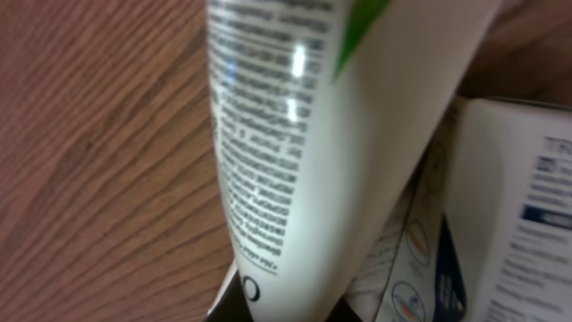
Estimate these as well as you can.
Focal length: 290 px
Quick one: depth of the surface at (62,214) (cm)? 17.3
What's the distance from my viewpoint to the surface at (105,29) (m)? 0.127
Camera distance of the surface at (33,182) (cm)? 17.4
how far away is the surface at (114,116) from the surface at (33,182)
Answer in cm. 8.6
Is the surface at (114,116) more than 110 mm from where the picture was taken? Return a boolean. true
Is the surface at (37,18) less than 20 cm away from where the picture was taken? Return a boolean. true
